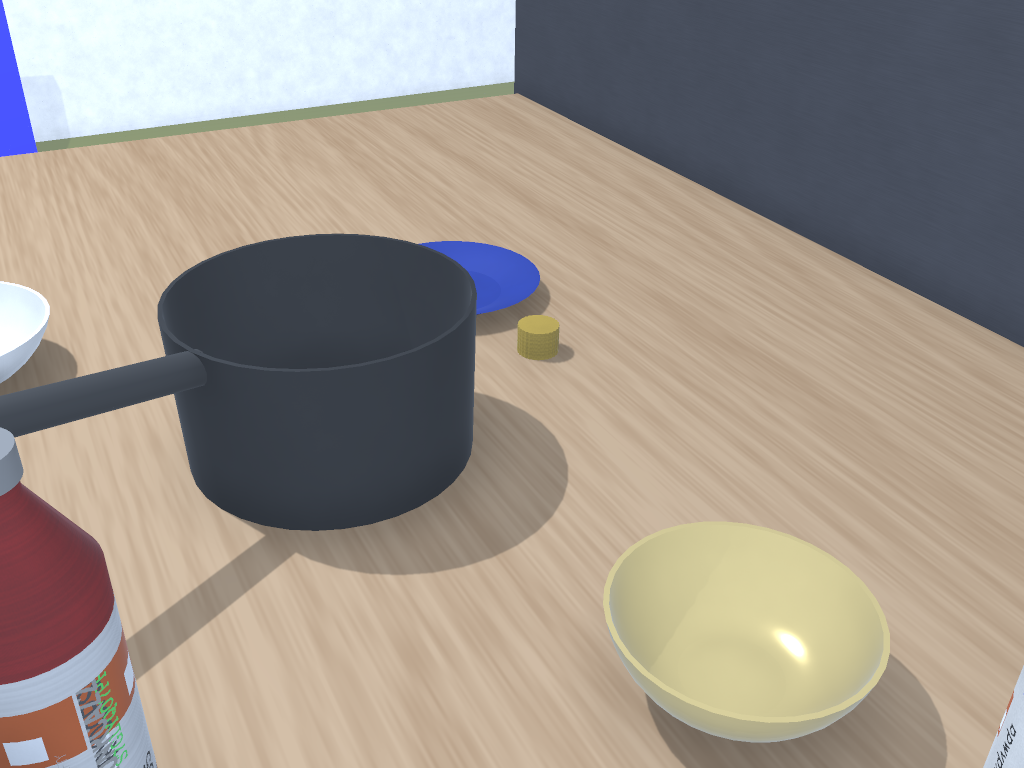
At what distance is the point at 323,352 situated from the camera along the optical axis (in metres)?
0.762

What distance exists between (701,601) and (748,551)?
38mm

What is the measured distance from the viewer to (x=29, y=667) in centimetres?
35.4

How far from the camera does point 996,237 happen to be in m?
0.832

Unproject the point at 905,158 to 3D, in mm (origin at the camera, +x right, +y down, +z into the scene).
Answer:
(355, -204, 896)

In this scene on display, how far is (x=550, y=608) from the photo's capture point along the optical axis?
55.6cm

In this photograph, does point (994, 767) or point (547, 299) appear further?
point (547, 299)

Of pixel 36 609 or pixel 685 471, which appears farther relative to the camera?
pixel 685 471

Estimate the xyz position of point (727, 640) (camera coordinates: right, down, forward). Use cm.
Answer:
(11.6, 13.8, 53.2)

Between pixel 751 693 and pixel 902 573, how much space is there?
0.146 metres

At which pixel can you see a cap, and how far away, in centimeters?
(538, 337), 78.8 centimeters

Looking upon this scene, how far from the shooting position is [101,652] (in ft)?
1.241

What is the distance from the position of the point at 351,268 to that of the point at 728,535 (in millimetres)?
344

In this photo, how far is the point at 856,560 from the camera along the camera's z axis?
596 mm

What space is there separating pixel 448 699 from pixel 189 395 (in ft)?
0.786

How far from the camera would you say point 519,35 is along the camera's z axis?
1.460 metres

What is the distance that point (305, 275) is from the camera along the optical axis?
28.68 inches
